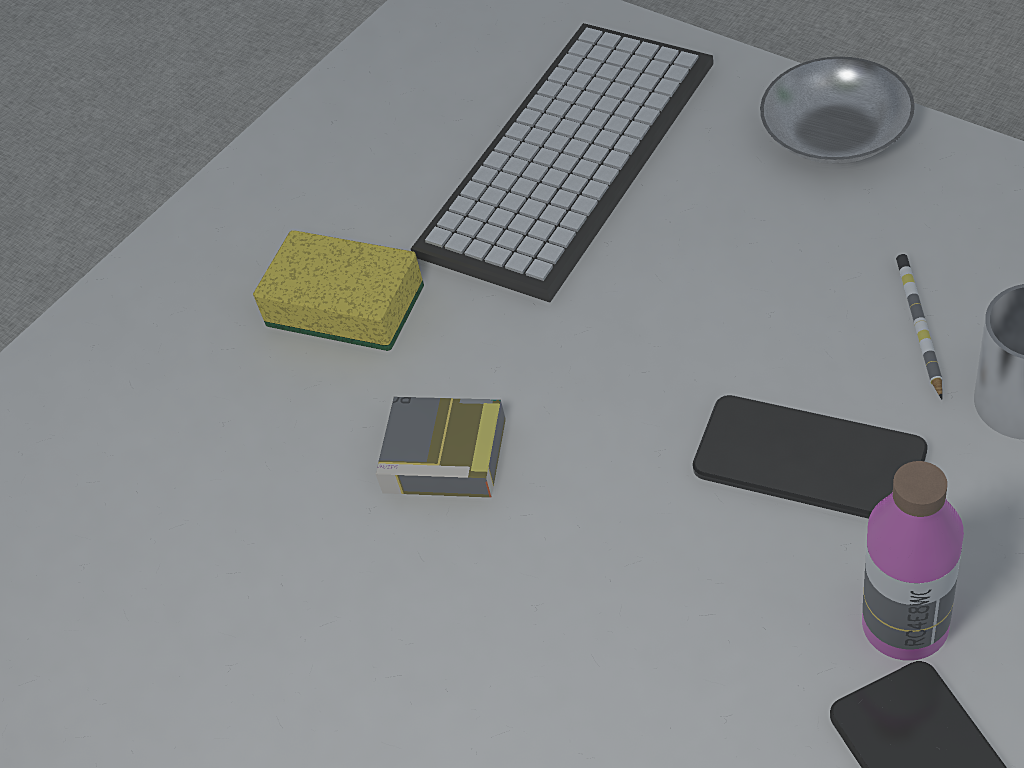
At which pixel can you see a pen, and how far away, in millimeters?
[920, 323], 1158 millimeters

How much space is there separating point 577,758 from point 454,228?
47.2cm

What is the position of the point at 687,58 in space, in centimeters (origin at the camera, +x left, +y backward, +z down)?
(-15.3, -136.4, -28.5)

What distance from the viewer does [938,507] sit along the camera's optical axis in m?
0.89

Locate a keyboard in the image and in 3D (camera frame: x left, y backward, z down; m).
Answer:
[563, 161], at (-0.043, -1.307, -0.186)

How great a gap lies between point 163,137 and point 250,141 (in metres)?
1.11

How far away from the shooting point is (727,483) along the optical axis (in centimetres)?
110.0

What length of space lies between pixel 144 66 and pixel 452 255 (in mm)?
1490

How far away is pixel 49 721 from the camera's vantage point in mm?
1065

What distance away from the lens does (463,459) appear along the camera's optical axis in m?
1.12

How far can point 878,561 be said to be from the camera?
93.2cm

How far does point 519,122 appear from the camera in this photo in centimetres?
134.7

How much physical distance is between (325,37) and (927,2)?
3.140 feet

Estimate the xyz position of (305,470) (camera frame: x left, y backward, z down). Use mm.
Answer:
(154, -1166, 65)

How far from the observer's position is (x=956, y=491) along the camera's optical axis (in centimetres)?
107.4

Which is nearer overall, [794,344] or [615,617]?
[615,617]

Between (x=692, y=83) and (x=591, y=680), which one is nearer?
(x=591, y=680)

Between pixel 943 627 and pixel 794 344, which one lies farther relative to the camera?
pixel 794 344

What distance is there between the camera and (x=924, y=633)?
0.97 m
